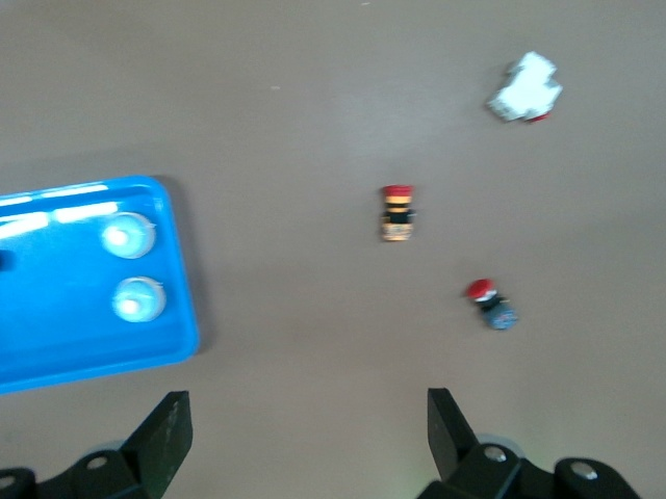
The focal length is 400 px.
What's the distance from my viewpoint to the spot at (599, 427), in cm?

66.3

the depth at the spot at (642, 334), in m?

0.645

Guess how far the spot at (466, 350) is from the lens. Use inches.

24.7

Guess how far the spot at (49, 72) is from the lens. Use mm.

526

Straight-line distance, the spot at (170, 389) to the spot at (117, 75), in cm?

45.0

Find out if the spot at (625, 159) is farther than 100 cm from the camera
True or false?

false

